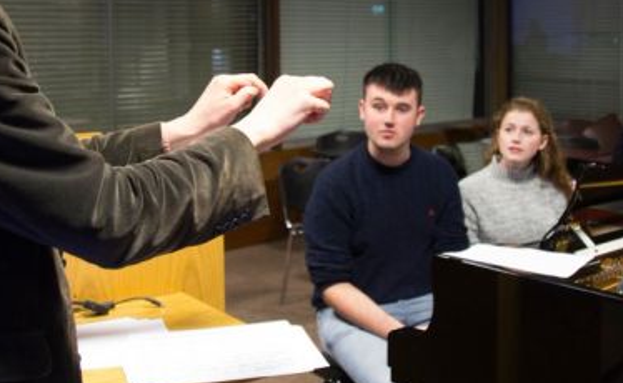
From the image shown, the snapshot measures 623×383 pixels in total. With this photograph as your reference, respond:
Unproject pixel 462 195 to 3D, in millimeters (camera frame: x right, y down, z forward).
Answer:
(481, 12, 2981)

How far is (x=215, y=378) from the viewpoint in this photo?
1518 mm

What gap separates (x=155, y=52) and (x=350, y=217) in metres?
3.25

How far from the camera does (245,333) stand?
5.58 feet

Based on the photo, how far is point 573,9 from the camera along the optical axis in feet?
22.5

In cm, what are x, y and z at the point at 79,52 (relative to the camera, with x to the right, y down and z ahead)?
(-130, -78, 526)

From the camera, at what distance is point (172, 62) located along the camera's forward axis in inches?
222

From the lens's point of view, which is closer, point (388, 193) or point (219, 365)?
point (219, 365)

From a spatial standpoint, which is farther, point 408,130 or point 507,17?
point 507,17

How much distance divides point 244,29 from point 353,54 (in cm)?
90

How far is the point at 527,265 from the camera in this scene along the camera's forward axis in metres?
2.05

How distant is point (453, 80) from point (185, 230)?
6.26 metres

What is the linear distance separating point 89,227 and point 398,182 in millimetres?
1761

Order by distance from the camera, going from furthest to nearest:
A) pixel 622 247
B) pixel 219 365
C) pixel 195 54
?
pixel 195 54 > pixel 622 247 > pixel 219 365

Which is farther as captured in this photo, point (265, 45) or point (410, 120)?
point (265, 45)

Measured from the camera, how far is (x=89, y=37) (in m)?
5.28

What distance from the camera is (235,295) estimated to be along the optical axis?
495 cm

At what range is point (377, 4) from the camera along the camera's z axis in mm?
6586

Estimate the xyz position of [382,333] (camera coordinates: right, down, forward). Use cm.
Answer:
(19, 37, 250)

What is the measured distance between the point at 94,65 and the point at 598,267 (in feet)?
12.5

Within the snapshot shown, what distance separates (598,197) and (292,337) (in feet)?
3.27

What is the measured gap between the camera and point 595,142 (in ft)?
18.1

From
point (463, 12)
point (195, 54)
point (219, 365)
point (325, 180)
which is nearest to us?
point (219, 365)
